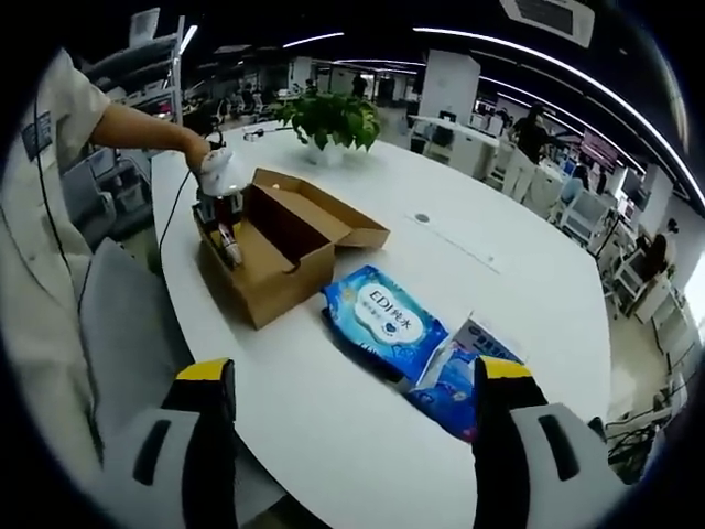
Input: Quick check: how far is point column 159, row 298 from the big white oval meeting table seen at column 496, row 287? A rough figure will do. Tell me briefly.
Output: I'd say 69 centimetres.
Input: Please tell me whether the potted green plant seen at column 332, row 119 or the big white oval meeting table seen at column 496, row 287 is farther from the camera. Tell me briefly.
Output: It would be the potted green plant.
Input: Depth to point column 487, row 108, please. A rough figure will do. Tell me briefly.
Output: Roughly 406 centimetres.
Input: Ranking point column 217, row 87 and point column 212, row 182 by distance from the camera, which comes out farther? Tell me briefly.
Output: Point column 217, row 87 lies farther out.
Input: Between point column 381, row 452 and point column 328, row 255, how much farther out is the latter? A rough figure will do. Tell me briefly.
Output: 14 centimetres farther.
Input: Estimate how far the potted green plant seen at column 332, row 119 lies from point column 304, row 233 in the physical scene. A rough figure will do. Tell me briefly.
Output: Roughly 51 centimetres.
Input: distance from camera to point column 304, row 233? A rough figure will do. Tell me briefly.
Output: 39 centimetres, roughly.
